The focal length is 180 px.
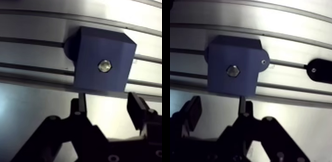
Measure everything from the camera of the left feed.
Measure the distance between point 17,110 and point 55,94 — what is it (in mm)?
93

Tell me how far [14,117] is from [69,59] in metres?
0.176

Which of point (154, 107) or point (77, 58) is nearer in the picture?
point (77, 58)

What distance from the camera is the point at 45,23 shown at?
27.7 centimetres

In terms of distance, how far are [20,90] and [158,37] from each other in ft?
0.878

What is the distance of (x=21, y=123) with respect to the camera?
0.360 metres

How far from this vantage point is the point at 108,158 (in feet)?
0.266

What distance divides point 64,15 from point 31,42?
0.074 meters

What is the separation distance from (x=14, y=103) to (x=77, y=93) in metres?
0.126

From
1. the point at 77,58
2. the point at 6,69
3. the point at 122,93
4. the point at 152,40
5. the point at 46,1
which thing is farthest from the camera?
the point at 122,93

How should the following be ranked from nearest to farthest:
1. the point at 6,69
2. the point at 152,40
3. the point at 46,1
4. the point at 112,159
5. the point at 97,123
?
1. the point at 112,159
2. the point at 46,1
3. the point at 152,40
4. the point at 6,69
5. the point at 97,123

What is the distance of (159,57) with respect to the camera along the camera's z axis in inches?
11.98

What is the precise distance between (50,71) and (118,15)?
156 mm

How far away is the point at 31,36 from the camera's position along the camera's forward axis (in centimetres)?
28.6

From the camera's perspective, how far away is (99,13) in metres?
0.270

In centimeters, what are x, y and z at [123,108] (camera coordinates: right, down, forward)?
(8.3, 5.4, 34.5)

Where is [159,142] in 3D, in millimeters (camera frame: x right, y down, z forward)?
(45, 35, 91)

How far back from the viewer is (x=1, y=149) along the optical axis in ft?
1.325

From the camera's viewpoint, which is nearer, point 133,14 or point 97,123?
point 133,14

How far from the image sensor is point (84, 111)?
0.455ft

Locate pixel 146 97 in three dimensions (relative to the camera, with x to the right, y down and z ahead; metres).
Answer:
(0.129, 0.034, 0.337)

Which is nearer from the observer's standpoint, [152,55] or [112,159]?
[112,159]

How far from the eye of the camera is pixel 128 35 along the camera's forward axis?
28.7cm
